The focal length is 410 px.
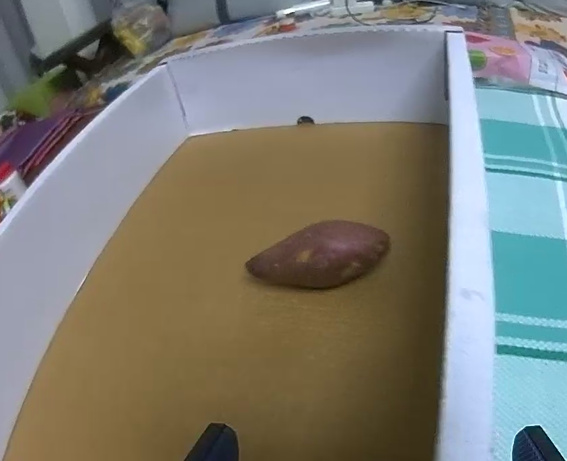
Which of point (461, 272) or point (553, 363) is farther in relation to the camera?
point (553, 363)

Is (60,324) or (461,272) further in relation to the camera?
(60,324)

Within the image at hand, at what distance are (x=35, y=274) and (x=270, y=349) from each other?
7.88 inches

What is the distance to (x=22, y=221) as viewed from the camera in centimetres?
27.3

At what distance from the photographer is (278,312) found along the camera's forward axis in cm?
25.4

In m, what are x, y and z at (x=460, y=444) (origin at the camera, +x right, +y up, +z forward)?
(0.043, -0.052, 0.085)

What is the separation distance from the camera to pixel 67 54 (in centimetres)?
115.9

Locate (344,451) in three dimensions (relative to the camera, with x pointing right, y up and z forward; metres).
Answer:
(0.027, -0.107, 0.180)

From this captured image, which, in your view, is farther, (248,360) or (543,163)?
(543,163)

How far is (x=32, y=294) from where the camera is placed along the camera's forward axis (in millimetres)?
281

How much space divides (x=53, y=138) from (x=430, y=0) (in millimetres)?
1079

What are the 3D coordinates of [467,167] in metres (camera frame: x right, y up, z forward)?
(0.078, 0.030, 0.167)

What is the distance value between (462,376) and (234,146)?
1.200ft

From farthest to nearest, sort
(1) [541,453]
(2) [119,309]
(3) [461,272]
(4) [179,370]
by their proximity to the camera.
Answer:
(2) [119,309]
(4) [179,370]
(3) [461,272]
(1) [541,453]

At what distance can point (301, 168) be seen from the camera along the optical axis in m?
0.367

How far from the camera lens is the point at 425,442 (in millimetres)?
172

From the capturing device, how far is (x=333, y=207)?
0.316 m

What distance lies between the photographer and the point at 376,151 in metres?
0.363

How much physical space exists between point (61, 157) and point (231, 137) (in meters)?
0.187

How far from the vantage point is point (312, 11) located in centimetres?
113.9

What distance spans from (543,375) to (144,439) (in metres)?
0.231

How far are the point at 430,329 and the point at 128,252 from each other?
0.254 metres

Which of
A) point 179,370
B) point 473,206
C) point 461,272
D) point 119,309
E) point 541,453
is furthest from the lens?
point 119,309
